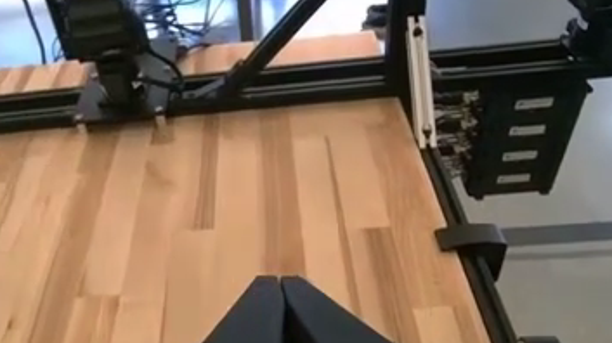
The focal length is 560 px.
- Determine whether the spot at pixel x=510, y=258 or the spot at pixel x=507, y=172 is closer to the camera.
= spot at pixel x=507, y=172
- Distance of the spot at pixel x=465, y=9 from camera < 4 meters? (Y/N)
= Y
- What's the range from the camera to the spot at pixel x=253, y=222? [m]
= 0.599
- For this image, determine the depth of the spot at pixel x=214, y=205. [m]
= 0.622
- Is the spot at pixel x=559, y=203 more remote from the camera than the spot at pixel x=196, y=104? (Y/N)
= Y
